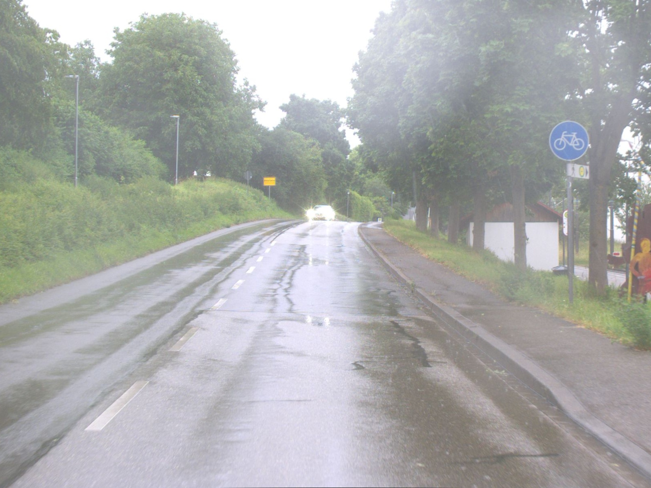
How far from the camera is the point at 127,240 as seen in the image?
4224 centimetres

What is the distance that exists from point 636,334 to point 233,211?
62130 millimetres

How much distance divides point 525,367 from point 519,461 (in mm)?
5029

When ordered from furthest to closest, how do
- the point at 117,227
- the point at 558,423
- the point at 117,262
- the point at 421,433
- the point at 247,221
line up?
1. the point at 247,221
2. the point at 117,227
3. the point at 117,262
4. the point at 558,423
5. the point at 421,433

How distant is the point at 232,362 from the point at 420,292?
13660 millimetres

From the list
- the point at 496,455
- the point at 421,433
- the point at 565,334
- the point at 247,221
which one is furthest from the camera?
the point at 247,221

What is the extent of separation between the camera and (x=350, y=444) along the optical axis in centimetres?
964

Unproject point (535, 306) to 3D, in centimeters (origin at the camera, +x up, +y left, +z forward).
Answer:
(-100, -341, 2262)

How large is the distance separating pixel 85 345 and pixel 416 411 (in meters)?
6.00

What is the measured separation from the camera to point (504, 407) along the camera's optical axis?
37.8 feet

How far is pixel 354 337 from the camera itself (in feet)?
59.2

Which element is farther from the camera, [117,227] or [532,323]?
[117,227]

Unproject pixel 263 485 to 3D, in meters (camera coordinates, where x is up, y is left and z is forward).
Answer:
(-1.39, 0.36, 8.06)

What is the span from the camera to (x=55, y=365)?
47.1 feet

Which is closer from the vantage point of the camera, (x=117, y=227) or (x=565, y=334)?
(x=565, y=334)

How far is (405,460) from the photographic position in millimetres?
8906

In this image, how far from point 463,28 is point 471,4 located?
123cm

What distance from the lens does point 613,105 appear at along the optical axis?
974 inches

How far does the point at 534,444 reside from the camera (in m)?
9.74

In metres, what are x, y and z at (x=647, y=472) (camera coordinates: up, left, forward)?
(-1.41, -2.00, 8.63)

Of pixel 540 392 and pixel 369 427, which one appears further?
pixel 540 392

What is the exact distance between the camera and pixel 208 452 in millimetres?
9230

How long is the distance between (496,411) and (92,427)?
3.28m
